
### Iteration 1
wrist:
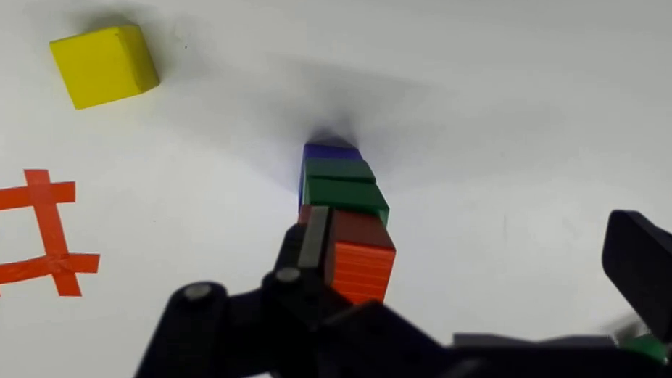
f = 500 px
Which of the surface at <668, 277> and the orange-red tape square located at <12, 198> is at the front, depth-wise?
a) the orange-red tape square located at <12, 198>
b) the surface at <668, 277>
b

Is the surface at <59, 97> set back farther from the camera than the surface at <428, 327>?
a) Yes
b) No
b


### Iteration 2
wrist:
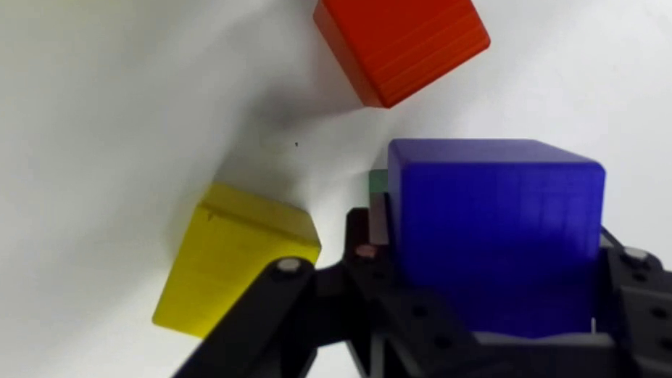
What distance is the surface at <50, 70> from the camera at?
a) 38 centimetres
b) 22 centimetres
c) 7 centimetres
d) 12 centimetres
b


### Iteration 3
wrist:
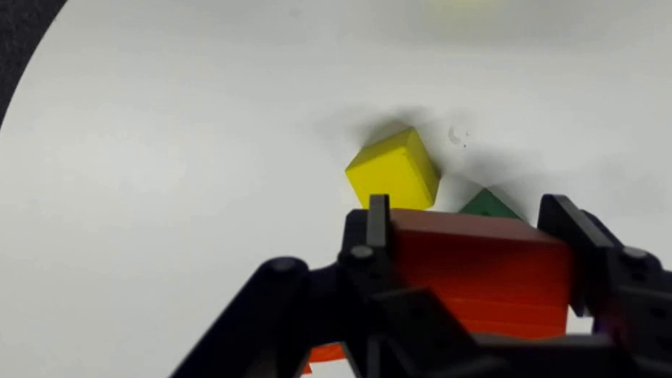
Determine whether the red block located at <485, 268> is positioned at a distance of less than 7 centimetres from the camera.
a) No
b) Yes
a

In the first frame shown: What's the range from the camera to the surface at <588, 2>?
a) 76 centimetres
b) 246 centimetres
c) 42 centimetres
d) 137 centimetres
c

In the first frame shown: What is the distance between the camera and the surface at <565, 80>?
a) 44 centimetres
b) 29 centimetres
a

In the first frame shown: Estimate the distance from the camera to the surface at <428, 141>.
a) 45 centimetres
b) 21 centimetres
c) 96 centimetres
a

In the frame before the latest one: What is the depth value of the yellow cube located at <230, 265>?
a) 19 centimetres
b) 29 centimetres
a

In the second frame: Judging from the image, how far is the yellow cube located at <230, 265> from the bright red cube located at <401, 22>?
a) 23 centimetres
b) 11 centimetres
b

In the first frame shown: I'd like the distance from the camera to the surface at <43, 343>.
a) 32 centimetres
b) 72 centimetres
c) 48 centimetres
c

